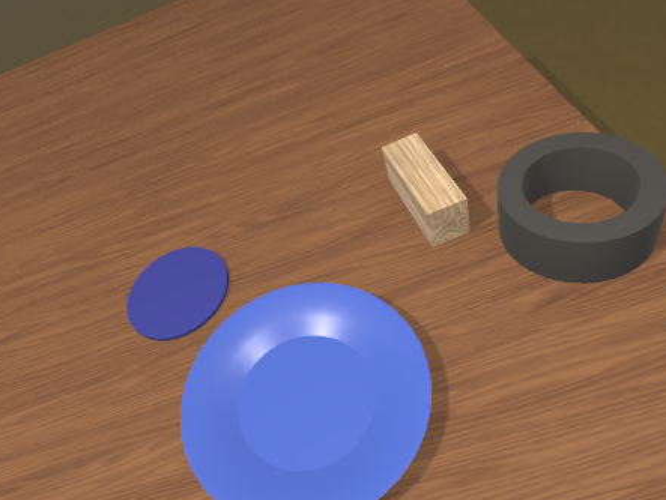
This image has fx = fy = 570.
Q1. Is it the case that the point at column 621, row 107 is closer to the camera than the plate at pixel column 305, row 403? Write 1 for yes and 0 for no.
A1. 0

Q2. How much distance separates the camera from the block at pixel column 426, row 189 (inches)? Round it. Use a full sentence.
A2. The block at pixel column 426, row 189 has a depth from the camera of 19 inches.

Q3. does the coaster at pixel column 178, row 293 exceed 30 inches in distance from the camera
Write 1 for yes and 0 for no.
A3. 0

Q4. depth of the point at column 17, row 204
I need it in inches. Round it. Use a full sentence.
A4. Looking through the camera, the point at column 17, row 204 is about 27 inches away.

